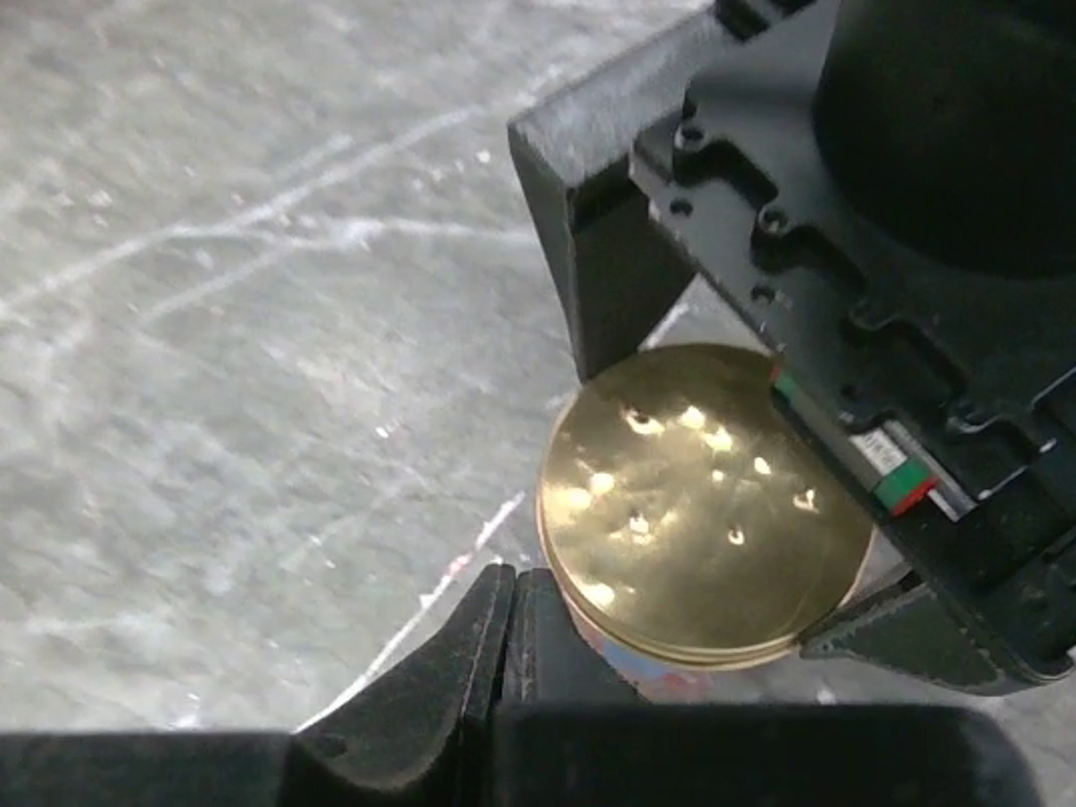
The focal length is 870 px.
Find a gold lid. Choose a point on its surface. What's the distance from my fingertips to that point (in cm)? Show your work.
Where the fingertips would meet: at (520, 587), depth ≈ 14.9 cm
Gold lid: at (705, 532), depth ≈ 21.0 cm
Ahead = object depth − fingertip depth = 21.0 − 14.9 = 6.1 cm
Right of the fingertips ≈ 4.2 cm
Down from the fingertips ≈ -0.5 cm
Total distance = √(ahead² + right² + down²) = √(6.1² + 4.2² + (-0.5)²) = 7.4 cm
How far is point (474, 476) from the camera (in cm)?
29.0
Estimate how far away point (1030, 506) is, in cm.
13.3
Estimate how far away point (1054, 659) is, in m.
0.123
